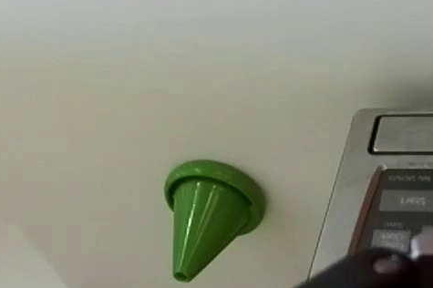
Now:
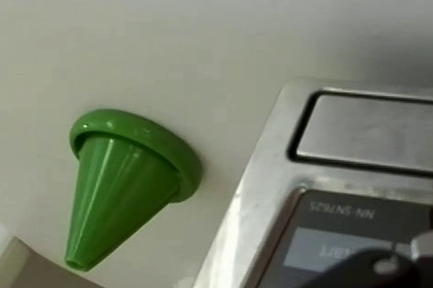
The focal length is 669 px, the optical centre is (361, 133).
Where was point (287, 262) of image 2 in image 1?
[381, 209]
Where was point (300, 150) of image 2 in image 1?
[375, 148]
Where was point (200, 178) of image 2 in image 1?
[264, 210]
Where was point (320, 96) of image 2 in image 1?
[381, 117]
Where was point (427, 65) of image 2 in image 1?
out of view
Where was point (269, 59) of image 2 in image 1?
[332, 106]
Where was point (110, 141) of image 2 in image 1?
[198, 184]
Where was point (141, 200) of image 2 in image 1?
[224, 227]
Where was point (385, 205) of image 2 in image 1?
out of view
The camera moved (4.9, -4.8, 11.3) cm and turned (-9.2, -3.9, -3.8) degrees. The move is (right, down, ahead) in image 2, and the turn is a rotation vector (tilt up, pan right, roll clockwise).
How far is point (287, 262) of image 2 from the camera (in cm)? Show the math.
In image 1: (381, 209)
Lens distortion: small
Corrected for the turn = (381, 209) rotated by (9.2, 3.9, 3.8) degrees = (425, 104)
Parallax in y = 104 - 262 = -158 px
Pixels from centre = 104 - 133 = -29 px
Depth = (focal length × move down - pixels from centre × move ahead) / parallax = (669 × (-4.8) - (-29) × 11.3) / (-158) = (-3211.2 - (-327.7)) / (-158) = -2883.5 / (-158) = 18.2 cm
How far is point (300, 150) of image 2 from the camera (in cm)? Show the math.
In image 1: (375, 148)
Lens distortion: small
Corrected for the turn = (375, 148) rotated by (9.2, 3.9, 3.8) degrees = (424, 42)
Parallax in x = 424 - 300 = 124 px
Pixels from centre = 424 - 361 = 63 px
Depth = (focal length × move right - pixels from centre × move ahead) / parallax = (669 × 4.9 - 63 × 11.3) / 124 = (3278.1 - 711.9) / 124 = 2566.2 / 124 = 20.7 cm
